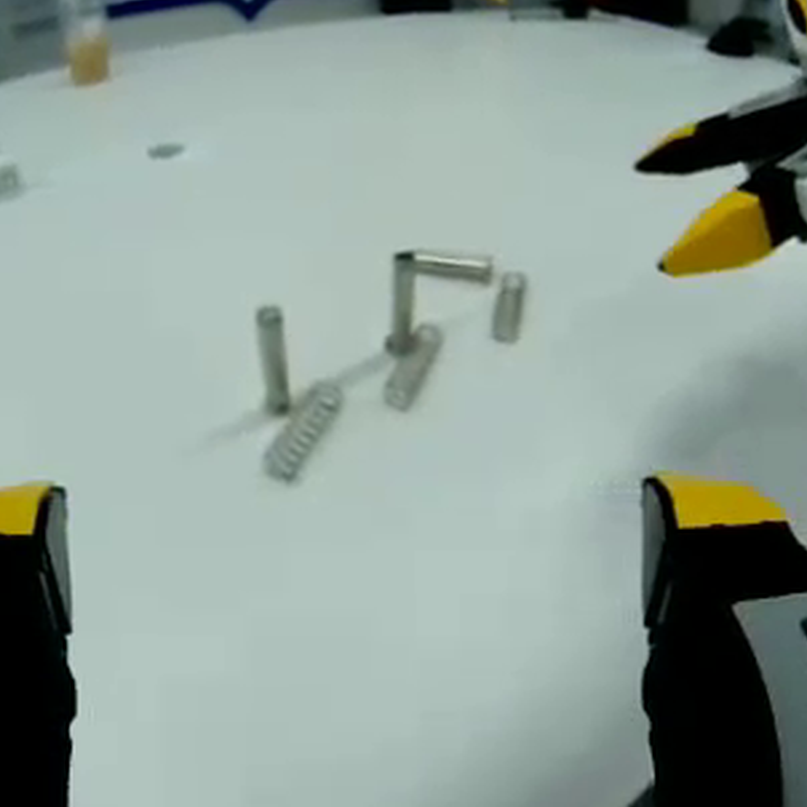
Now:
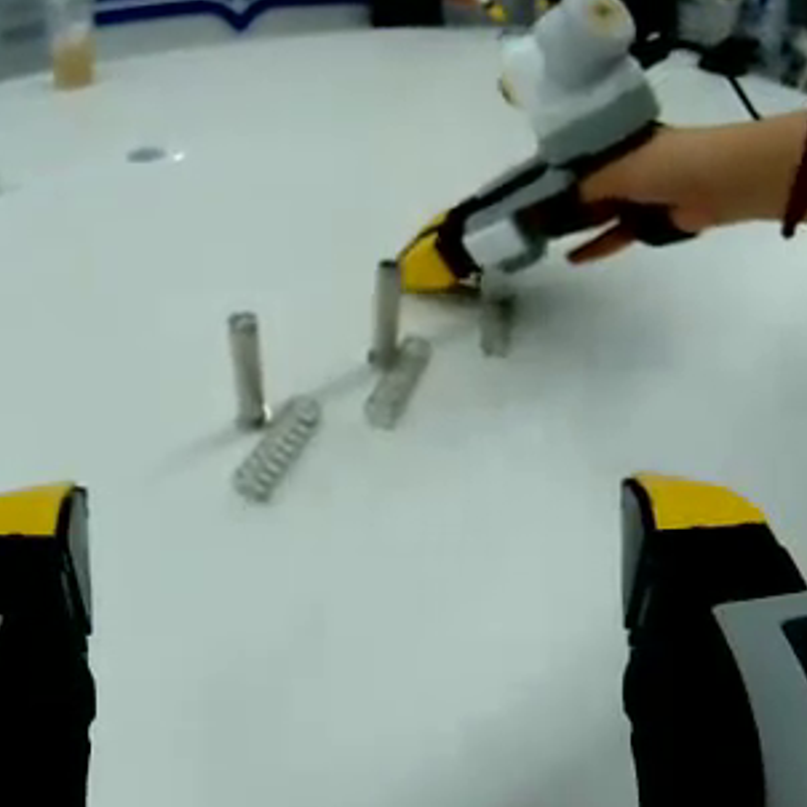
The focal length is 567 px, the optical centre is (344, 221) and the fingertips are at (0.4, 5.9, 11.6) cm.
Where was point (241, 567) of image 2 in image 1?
[269, 544]
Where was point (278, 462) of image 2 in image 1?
[303, 445]
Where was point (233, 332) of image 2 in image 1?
[260, 325]
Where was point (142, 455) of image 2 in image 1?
[169, 442]
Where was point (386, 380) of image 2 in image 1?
[402, 366]
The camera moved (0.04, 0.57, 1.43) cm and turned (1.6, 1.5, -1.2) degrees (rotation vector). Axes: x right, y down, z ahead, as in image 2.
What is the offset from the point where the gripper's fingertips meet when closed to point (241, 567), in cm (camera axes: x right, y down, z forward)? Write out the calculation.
Match in image 1: (269, 544)
Lens distortion: too large to triangulate
Depth by eye ≈ 17.8 cm
Right of the camera ≈ -3.8 cm
Down from the camera ≈ 12.7 cm
From the fingertips = (right, down, depth) - fingertips = (-3.8, 12.7, 17.8) - (0.4, 5.9, 11.6) = (-4.2, 6.8, 6.2) cm
Would the fingertips close on that exact spot? no
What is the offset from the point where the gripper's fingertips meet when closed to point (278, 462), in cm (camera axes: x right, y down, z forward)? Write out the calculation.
Match in image 1: (303, 445)
Lens distortion: too large to triangulate
Depth by eye ≈ 22.1 cm
Right of the camera ≈ -2.8 cm
Down from the camera ≈ 10.1 cm
From the fingertips = (right, down, depth) - fingertips = (-2.8, 10.1, 22.1) - (0.4, 5.9, 11.6) = (-3.2, 4.2, 10.5) cm
Would the fingertips close on that exact spot? no
